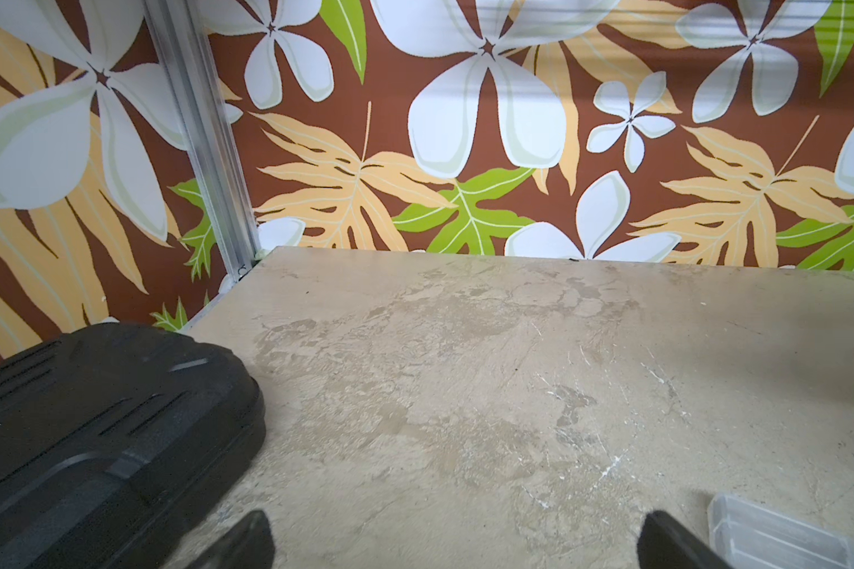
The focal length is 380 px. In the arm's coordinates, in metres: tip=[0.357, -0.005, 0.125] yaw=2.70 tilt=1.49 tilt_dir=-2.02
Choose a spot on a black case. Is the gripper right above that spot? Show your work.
Black case: pixel (69, 454)
Where the gripper would land: below the image
Gap right in the image ≈ -0.171 m
Gap up in the image ≈ 0.060 m
Image right, in the arm's axes = (cos(yaw), sin(yaw)) = (cos(2.70), sin(2.70)) = (-0.904, 0.427)
Image up, in the arm's axes = (-sin(yaw), cos(yaw)) = (-0.427, -0.904)
Move = gap right × image right + gap up × image up = -0.171 × (-0.904, 0.427) + 0.060 × (-0.427, -0.904) = (0.129, -0.127) m
Target = tip + move = (0.357, -0.005) + (0.129, -0.127) = (0.486, -0.132) m
Distance to move = √(0.129² + (-0.127)²) = 0.181 m
Lined up (within 0.02 m)? 0.181 ≥ 0.02, so no
